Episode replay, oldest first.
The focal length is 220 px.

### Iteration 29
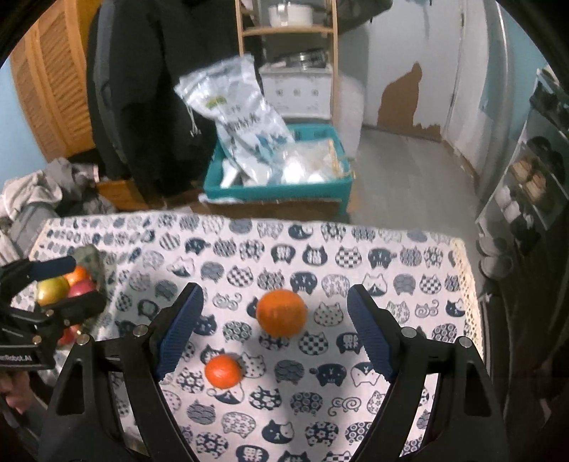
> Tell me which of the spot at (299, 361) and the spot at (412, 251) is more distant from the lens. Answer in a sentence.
Of the spot at (299, 361) and the spot at (412, 251), the more remote from the camera is the spot at (412, 251).

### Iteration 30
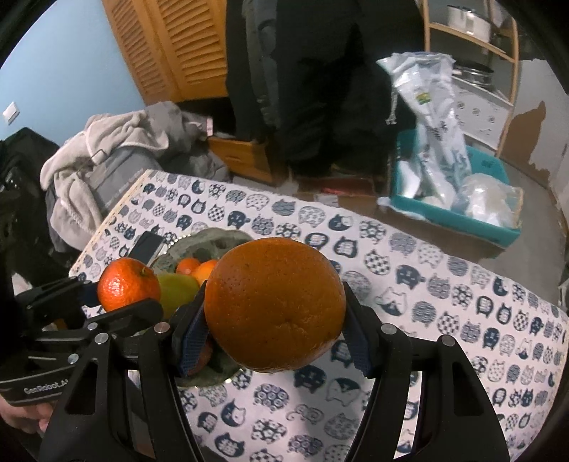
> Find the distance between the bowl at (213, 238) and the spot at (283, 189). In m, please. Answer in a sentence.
Measured in 3D, the distance from the bowl at (213, 238) to the spot at (283, 189) is 0.59 m.
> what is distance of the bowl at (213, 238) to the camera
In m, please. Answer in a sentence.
From where the picture was taken, the bowl at (213, 238) is about 0.39 m away.
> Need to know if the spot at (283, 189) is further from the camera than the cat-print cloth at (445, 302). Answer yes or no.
yes
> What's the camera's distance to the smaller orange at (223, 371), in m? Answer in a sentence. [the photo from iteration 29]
The range from the camera to the smaller orange at (223, 371) is 0.22 m.
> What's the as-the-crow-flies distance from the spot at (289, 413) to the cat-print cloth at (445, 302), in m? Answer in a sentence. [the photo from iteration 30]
A straight line from the spot at (289, 413) to the cat-print cloth at (445, 302) would be 0.26 m long.
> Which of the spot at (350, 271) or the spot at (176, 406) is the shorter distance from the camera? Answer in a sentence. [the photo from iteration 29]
When the spot at (350, 271) and the spot at (176, 406) are compared by distance to the camera, the closer is the spot at (176, 406).
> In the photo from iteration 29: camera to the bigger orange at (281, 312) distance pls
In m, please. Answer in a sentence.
The bigger orange at (281, 312) is at a depth of 0.25 m.
